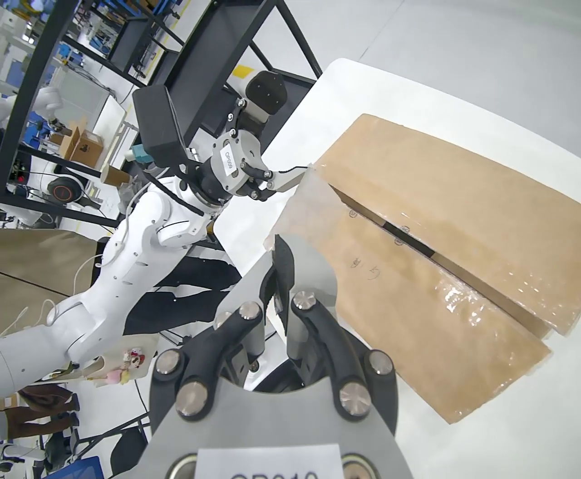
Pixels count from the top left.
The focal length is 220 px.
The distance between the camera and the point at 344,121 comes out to 0.521 meters.
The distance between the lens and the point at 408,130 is 0.276 meters.
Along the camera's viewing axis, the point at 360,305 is 0.269 meters out.
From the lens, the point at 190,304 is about 0.929 meters away.
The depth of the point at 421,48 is 1.048 meters.
